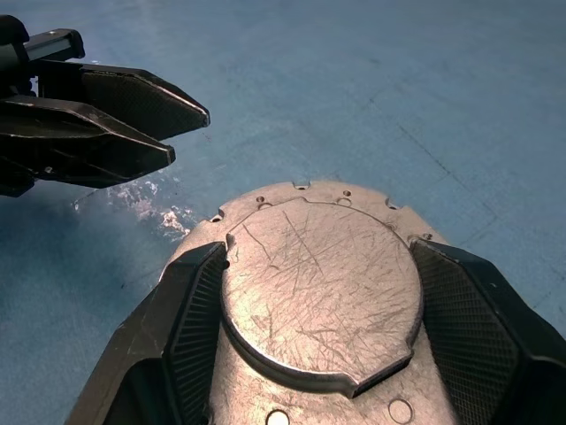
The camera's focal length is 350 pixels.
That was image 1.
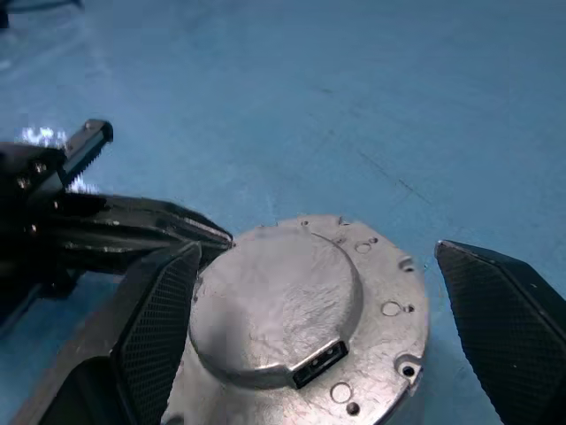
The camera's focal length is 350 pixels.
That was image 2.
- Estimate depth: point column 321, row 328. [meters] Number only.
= 0.108
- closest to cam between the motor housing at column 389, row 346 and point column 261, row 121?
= motor housing at column 389, row 346
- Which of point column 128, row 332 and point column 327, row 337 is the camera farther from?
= point column 327, row 337
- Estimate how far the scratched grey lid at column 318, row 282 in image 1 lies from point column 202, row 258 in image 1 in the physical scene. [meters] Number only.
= 0.031
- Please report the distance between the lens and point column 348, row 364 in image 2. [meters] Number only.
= 0.105
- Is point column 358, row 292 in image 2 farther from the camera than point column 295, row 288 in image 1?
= yes
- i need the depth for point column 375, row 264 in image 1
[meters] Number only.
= 0.097
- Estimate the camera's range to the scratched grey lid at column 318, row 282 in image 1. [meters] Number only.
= 0.094
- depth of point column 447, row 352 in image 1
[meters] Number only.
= 0.080
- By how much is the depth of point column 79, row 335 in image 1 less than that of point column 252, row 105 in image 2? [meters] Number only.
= 0.172
